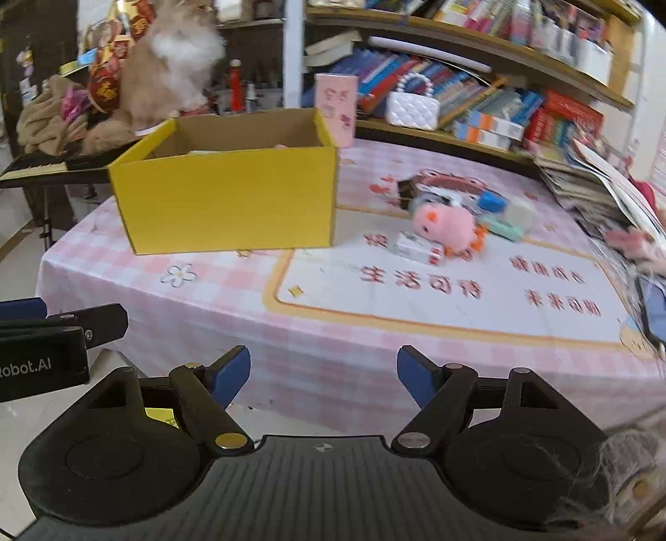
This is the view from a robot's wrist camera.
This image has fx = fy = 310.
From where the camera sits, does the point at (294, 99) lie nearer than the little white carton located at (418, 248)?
Nope.
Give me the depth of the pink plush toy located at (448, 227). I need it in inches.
The depth is 12.8 inches.
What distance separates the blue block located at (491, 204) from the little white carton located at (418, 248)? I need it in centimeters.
Somewhere around 21.5 centimeters.
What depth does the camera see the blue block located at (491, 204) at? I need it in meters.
The blue block located at (491, 204) sits about 0.441 meters away.
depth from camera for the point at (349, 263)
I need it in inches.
Depth: 13.1 inches.
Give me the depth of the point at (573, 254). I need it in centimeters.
Depth: 38.4 centimeters.
